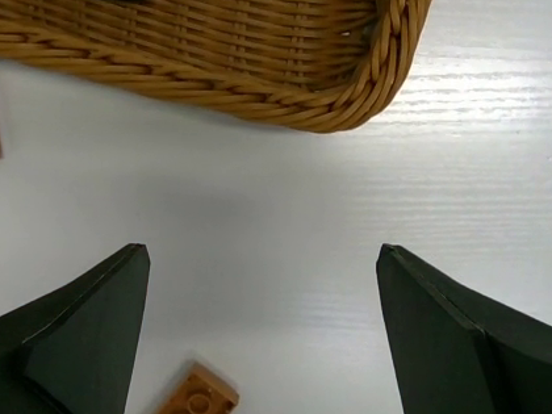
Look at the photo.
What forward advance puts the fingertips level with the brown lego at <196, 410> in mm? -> 9mm
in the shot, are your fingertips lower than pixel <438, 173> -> Yes
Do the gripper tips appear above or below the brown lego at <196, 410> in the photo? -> Above
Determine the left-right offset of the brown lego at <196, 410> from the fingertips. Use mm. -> Left 38mm
